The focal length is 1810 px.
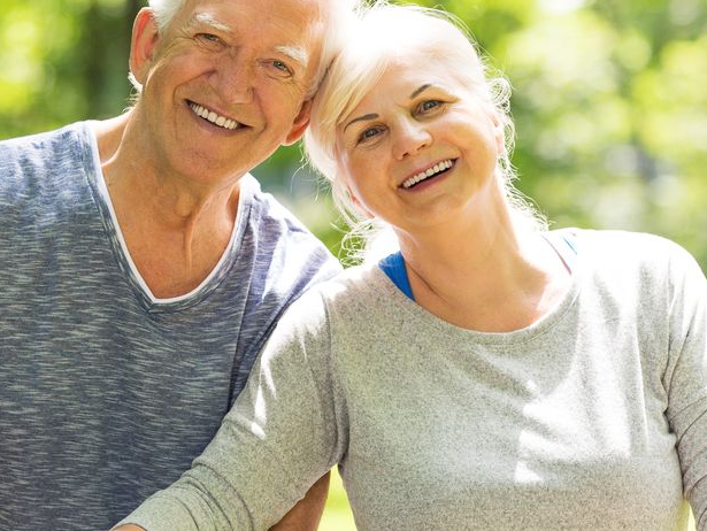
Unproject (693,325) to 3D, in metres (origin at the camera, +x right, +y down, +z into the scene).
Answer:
(0.52, 0.09, 2.76)

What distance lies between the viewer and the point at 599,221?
35.2 meters

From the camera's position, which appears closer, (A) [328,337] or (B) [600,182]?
(A) [328,337]

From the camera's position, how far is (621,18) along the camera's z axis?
1019 inches

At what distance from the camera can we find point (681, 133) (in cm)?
4023

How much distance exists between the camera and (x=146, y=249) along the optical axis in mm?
2871

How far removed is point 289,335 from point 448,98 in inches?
17.2

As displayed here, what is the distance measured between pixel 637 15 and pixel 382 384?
22.1 metres

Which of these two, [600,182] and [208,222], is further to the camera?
[600,182]

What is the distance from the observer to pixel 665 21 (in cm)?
2347

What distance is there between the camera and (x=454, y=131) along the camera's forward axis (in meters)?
2.72

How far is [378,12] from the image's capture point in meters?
2.86

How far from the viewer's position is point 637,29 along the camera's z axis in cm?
2593

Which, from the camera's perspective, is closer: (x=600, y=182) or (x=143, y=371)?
(x=143, y=371)

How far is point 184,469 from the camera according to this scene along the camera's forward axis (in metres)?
2.85

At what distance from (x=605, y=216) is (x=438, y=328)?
3619 centimetres

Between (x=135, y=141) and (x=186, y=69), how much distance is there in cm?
17

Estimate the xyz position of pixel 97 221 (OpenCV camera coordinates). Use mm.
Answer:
(-406, -70, 2860)

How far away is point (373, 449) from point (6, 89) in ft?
84.0

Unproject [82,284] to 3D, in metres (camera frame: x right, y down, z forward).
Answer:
(-0.42, 0.03, 2.82)

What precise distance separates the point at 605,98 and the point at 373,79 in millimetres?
28413
